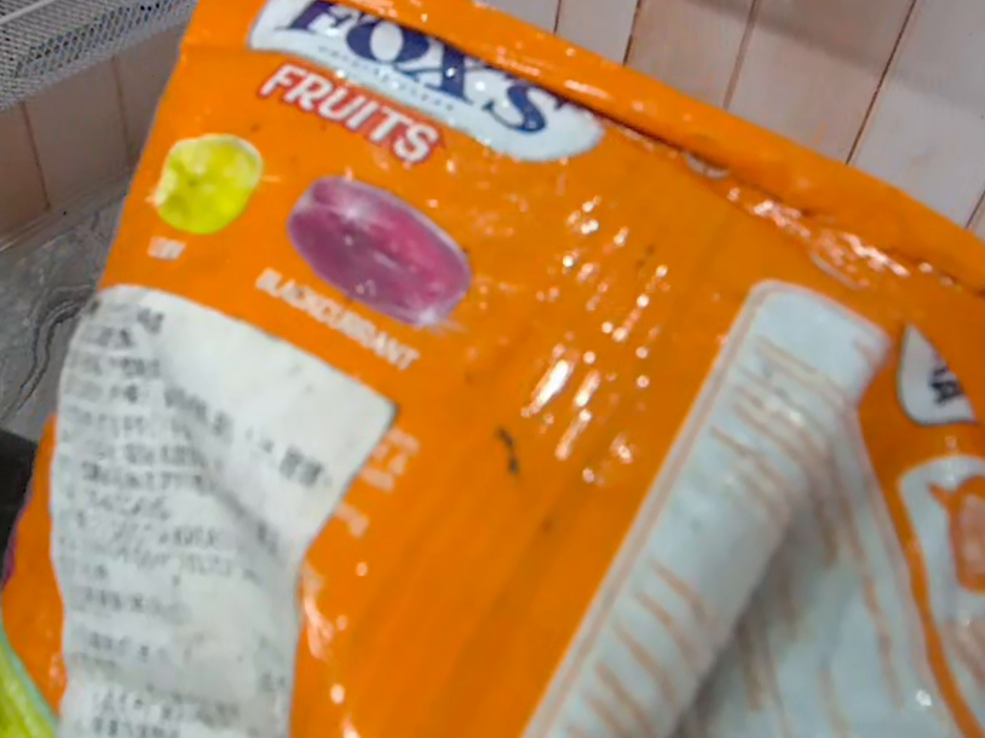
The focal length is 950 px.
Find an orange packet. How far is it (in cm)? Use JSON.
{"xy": [596, 485], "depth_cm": 8.1}
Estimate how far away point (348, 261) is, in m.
0.10
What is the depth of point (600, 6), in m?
0.58
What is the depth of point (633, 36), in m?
0.58
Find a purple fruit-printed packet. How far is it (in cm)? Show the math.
Location: (368, 241)
Edges: (302, 195), (453, 305)
Size in the image = sqrt((453 - 302)**2 + (305 - 195)**2) = 187 px
Actual size ~ 2.0 cm
Depth = focal length * actual size / size in the image = 950 * 2.0 / 187 = 10.2 cm
